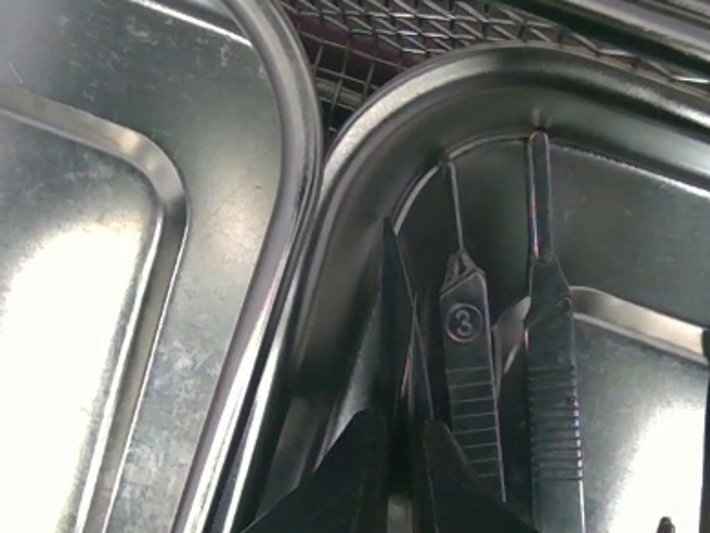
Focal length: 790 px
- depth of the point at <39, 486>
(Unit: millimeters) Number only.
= 170
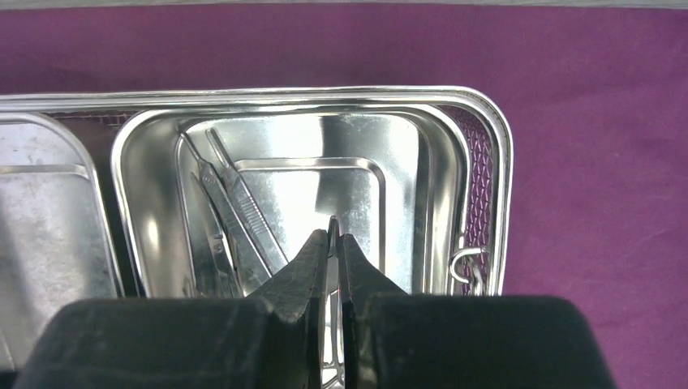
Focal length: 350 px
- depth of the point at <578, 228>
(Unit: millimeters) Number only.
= 209
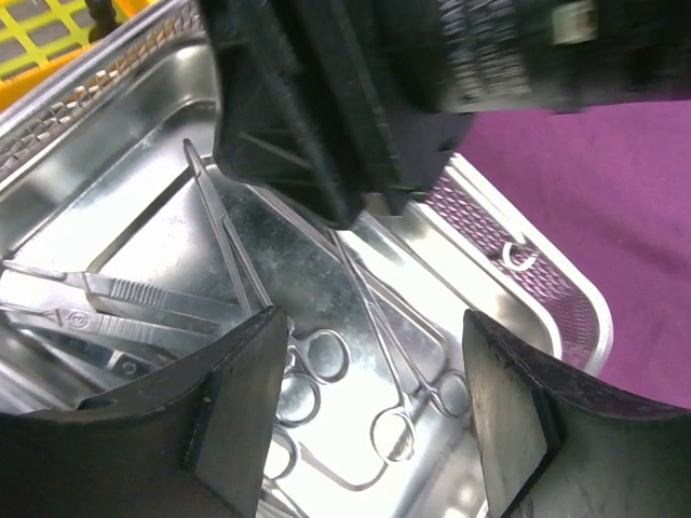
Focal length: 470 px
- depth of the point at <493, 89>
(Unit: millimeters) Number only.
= 96
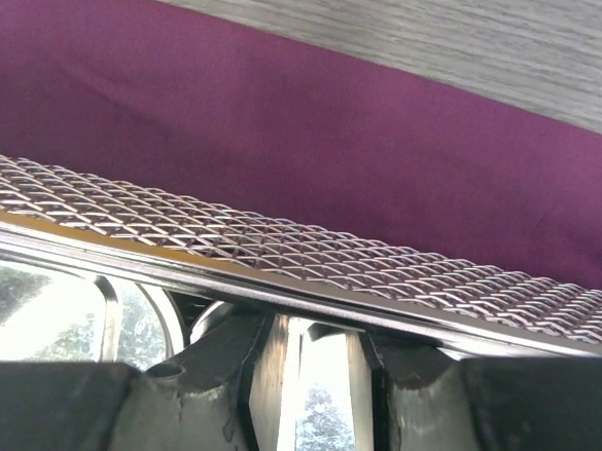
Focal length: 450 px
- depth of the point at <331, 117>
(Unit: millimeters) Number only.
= 141
